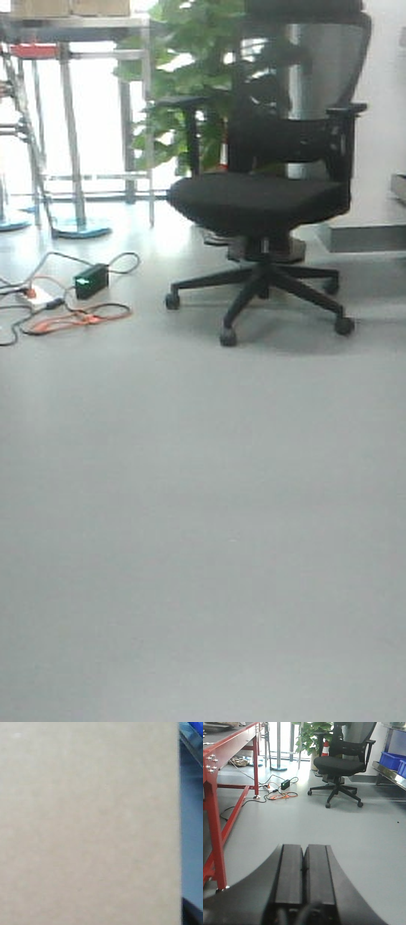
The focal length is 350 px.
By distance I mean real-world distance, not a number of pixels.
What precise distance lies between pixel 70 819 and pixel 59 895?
16 millimetres

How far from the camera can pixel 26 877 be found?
70 millimetres

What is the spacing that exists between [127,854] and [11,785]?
1.08 inches

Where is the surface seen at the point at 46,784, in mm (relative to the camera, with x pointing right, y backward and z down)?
(-11, -71, -8)

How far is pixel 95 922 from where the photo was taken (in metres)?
0.072

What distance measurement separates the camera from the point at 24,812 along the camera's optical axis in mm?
70

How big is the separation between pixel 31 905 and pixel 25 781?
0.025 meters

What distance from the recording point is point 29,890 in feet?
0.229

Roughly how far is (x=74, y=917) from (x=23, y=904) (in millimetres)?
11

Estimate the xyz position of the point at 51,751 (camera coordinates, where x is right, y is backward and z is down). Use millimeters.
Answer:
(-10, -71, -15)

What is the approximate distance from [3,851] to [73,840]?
0.014 meters

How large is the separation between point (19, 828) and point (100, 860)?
17 millimetres

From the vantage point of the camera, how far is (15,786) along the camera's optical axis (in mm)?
70

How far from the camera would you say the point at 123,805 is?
0.241 feet

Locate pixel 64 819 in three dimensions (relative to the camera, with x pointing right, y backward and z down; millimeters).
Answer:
(-7, -72, -1)

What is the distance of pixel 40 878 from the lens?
7.0 cm

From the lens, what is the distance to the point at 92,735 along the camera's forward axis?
73 mm

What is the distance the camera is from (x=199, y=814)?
1.504m
